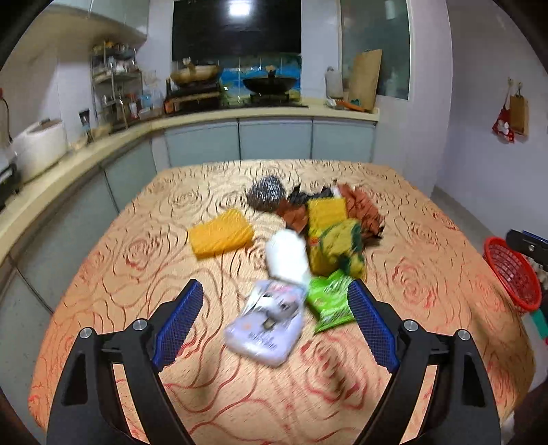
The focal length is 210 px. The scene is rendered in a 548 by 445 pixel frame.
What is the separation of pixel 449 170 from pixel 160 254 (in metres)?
2.59

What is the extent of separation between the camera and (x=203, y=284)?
0.21 m

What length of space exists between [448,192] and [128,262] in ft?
8.71

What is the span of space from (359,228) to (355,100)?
3.853 ft

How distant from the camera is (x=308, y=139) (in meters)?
0.98

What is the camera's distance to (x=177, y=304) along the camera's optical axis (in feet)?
0.28

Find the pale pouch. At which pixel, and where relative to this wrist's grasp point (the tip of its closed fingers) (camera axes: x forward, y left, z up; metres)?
[265, 325], offset (0.016, 0.006, -0.039)

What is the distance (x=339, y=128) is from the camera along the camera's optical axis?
970 mm

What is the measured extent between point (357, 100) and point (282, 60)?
61.6cm

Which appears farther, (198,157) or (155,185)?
(198,157)

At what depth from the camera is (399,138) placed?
0.82 m

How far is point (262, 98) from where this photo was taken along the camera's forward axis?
1071 mm

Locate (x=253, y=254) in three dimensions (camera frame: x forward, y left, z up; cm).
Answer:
(25.5, 2.5, -3.2)

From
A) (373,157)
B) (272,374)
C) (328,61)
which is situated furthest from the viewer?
(328,61)

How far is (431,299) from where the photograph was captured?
0.18 meters

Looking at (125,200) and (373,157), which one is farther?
(373,157)

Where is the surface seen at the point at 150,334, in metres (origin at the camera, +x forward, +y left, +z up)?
(0.064, 0.048, -0.042)

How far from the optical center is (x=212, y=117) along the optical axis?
85.0 cm
